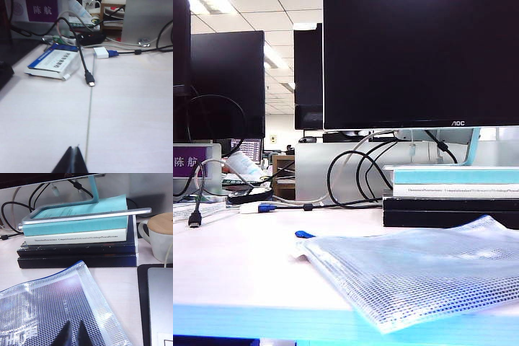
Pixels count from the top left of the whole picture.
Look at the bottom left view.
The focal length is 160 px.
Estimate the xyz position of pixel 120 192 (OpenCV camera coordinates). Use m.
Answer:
(0.108, -0.214, 0.522)

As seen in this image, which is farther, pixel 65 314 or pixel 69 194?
pixel 69 194

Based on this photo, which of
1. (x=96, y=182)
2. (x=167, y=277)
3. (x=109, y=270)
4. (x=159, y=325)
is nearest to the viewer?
(x=159, y=325)

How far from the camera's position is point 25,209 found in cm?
63.5

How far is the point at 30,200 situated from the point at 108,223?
1.129 ft

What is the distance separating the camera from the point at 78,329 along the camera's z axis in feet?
0.820

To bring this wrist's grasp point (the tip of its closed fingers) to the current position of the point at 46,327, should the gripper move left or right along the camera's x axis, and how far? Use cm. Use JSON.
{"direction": "left", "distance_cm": 5.9}

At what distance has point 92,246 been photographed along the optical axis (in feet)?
1.217

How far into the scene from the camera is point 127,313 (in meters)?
0.260

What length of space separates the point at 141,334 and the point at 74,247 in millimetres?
229

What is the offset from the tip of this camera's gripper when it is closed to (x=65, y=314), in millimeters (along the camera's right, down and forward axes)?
(-30, 56, 184)

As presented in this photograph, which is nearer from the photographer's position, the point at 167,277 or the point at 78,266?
the point at 167,277

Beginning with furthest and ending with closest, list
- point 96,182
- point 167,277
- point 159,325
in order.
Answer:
1. point 96,182
2. point 167,277
3. point 159,325

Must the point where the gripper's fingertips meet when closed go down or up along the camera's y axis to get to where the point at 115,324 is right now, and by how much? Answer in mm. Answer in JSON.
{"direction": "down", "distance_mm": 61}

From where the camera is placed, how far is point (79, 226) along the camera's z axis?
380 millimetres

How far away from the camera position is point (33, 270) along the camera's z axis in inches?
16.19

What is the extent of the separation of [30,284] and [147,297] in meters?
0.244

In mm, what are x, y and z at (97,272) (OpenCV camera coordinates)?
(24, 28, 362)

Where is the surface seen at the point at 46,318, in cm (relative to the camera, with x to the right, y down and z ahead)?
(-6.7, 10.0, 27.9)

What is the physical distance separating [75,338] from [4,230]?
2.025 ft

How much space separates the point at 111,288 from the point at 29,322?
156mm

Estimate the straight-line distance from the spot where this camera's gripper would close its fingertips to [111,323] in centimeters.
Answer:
17.1

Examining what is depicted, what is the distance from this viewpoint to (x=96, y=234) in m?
0.371

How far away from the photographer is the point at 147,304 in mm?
262

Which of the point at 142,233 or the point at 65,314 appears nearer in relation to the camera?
the point at 65,314

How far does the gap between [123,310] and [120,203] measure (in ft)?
0.911

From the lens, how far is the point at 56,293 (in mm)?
329
